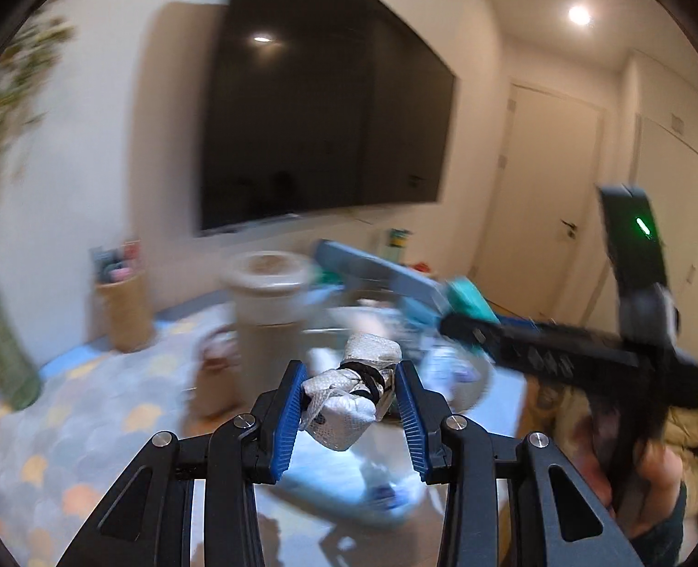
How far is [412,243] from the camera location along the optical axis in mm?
1171

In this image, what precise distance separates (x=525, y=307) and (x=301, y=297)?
2499mm

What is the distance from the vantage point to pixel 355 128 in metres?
0.531

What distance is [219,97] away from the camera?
0.294 meters

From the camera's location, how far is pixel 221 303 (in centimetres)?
48.4

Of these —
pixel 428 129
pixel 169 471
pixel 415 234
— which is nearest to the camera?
pixel 169 471

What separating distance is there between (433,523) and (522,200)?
2343 mm

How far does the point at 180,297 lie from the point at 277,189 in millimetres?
265

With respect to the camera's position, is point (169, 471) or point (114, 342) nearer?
point (169, 471)

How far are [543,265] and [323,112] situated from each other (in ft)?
7.290

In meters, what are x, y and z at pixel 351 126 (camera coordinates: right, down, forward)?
(0.005, -0.323, 0.518)

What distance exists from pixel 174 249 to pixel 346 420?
1.465 feet

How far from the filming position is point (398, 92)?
0.590 m

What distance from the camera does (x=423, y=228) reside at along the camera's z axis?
120.9 cm

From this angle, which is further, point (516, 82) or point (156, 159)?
point (516, 82)

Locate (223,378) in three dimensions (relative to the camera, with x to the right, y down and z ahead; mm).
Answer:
(-131, 98, 263)

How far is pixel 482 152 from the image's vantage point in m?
1.508

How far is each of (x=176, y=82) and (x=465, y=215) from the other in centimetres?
166.5

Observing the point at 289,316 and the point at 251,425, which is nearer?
the point at 251,425

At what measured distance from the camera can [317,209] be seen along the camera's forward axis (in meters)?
0.539

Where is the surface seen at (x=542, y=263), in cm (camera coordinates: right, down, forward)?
(159.1, -18.0, 193.4)

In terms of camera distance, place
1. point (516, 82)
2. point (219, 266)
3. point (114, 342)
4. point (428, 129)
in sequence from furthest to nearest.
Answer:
1. point (516, 82)
2. point (428, 129)
3. point (219, 266)
4. point (114, 342)

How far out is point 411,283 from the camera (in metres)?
0.515
